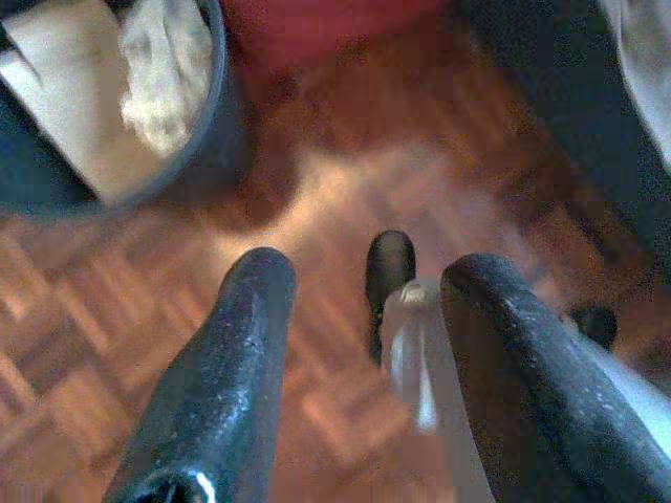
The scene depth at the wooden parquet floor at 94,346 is 65.6 cm.
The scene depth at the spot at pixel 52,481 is 66.1 cm.
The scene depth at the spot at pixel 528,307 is 7.4 cm.
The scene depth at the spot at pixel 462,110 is 63.5 cm.
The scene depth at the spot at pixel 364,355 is 64.3 cm.
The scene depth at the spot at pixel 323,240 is 64.4 cm.
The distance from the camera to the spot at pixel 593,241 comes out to 62.9 cm.
